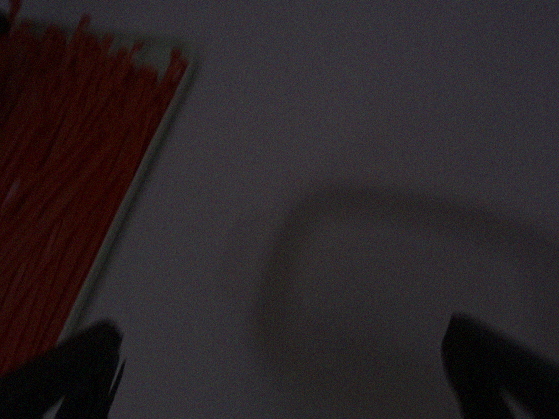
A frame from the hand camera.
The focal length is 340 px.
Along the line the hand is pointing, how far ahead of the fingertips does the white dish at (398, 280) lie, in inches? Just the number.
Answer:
4.9
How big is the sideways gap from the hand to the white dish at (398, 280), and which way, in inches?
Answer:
3.2 to the right
